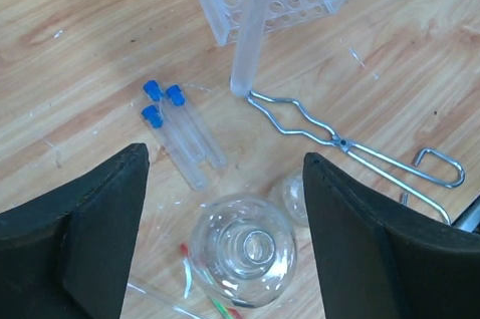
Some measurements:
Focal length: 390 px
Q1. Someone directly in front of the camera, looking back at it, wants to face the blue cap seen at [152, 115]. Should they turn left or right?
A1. right

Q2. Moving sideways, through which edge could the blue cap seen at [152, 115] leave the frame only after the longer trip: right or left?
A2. right

